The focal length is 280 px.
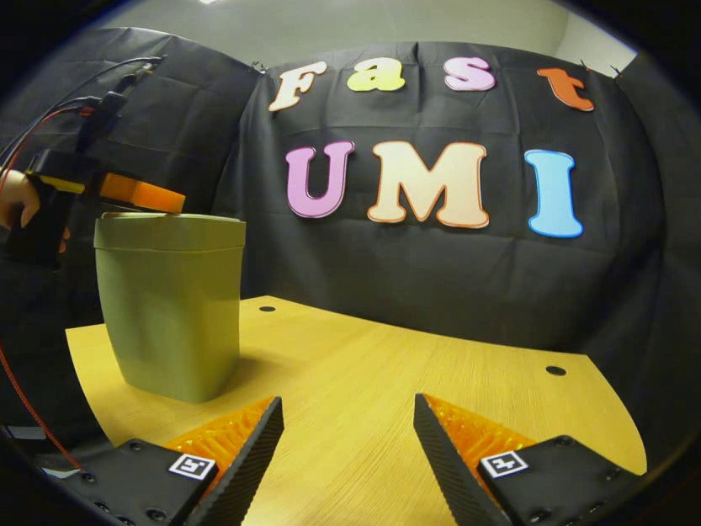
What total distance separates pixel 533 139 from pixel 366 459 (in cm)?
88.9

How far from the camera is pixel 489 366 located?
475 mm

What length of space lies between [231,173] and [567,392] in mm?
1363

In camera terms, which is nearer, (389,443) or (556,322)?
(389,443)

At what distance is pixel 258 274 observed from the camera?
3.476 ft

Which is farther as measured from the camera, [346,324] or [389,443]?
[346,324]

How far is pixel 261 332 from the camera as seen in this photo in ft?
1.984

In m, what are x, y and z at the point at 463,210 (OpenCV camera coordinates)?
(0.301, -0.167, 0.688)

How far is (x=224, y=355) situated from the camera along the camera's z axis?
0.350 m

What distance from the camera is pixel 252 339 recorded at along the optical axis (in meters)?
0.556

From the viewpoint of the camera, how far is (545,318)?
1.891 feet

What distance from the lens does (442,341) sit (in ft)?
2.069

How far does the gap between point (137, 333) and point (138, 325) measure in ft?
0.049

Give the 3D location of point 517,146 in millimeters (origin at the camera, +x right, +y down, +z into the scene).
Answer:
(460, -387, 602)

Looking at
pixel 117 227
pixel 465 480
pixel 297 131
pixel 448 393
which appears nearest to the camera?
pixel 465 480

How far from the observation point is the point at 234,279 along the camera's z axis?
38.3 centimetres

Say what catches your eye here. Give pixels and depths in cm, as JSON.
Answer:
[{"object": "garbage bin", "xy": [172, 305], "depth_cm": 26.3}, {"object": "tabletop", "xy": [400, 373], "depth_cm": 44.9}]

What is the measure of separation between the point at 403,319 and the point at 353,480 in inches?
23.96
